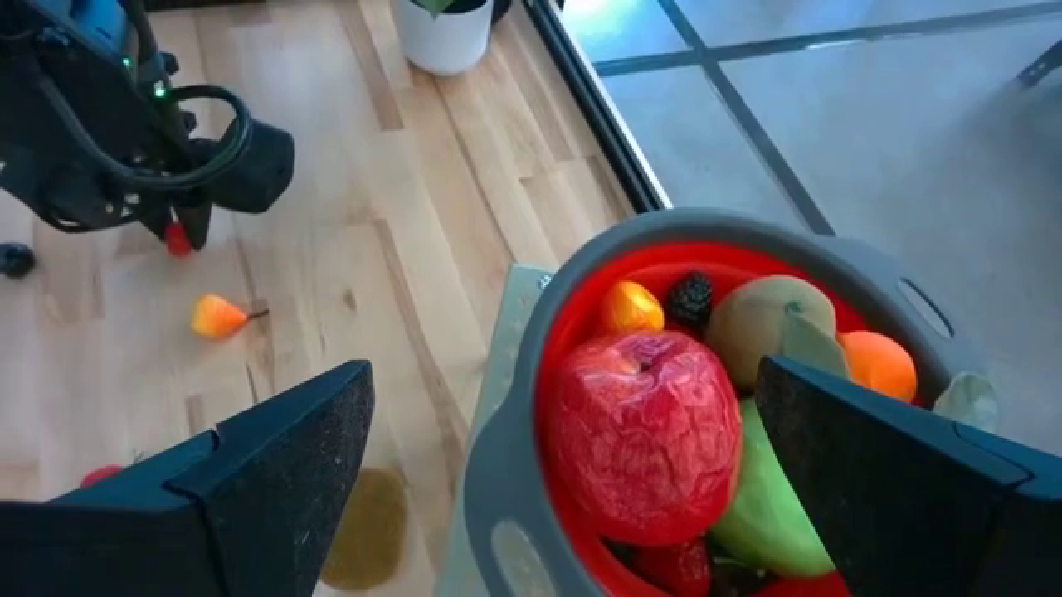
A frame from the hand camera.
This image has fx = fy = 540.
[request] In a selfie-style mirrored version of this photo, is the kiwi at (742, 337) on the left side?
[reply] yes
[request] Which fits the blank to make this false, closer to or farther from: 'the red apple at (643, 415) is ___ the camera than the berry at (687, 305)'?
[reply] farther from
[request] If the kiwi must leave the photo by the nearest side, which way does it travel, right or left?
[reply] right
